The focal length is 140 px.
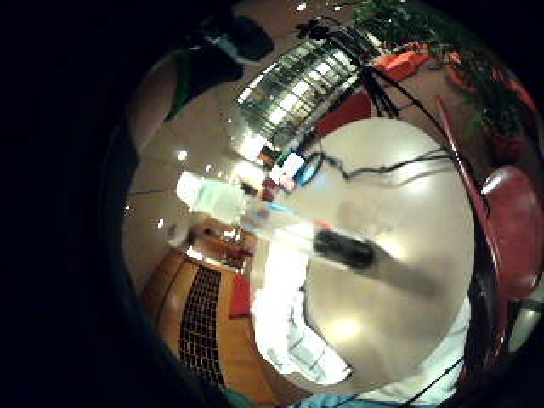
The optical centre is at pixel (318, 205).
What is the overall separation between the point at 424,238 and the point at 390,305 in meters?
0.10

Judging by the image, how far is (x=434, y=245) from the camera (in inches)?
4.64

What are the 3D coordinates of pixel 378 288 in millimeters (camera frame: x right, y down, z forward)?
(84, 117, 163)

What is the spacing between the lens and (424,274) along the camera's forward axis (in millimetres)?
116

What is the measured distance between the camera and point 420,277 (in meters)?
0.12

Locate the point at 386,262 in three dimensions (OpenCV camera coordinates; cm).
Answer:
(9.4, 7.9, 16.9)

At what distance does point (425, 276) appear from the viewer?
0.372 ft

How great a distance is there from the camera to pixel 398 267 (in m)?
0.15

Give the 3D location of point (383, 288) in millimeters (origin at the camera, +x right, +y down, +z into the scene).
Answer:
(89, 114, 157)

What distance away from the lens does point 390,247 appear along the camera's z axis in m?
0.17

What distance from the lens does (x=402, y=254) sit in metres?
0.15

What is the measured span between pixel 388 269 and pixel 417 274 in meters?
0.04

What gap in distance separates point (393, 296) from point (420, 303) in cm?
4.0

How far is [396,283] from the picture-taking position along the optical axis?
14.3cm

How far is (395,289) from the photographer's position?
14.1cm
